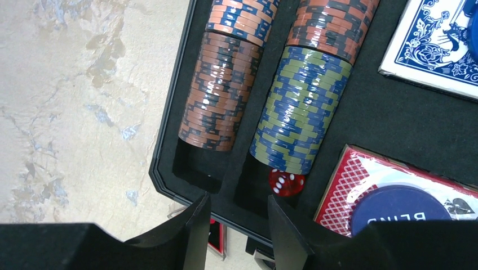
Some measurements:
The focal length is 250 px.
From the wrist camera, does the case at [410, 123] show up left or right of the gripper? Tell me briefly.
Measured against the claw, the case at [410, 123] lies right.
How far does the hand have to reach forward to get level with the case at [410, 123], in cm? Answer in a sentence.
The approach-axis offset between the TCP and the case at [410, 123] is 1.5 centimetres.
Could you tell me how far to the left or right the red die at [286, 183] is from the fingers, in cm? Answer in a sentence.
With respect to the gripper tips, the lateral displacement of the red die at [286, 183] is 3.1 centimetres right.
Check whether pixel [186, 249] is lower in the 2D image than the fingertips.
Yes.
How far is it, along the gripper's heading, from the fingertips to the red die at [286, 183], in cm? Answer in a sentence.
Ignoring sideways offset, the red die at [286, 183] is ahead of the fingertips along the tool axis by 1.7 centimetres.
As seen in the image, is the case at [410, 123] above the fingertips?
Yes.
